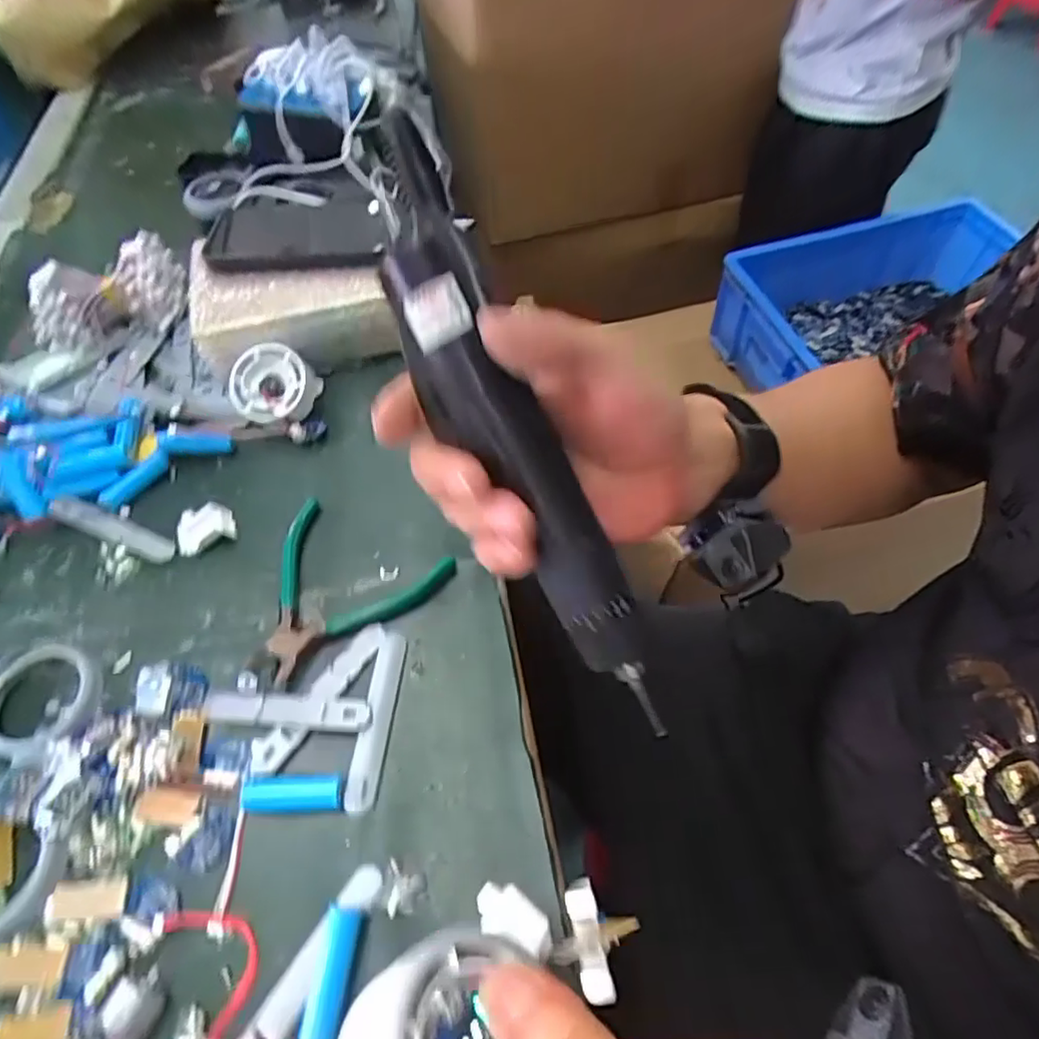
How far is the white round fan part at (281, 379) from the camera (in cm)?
46.6
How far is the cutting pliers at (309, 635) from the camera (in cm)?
39.4
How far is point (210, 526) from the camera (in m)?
0.410
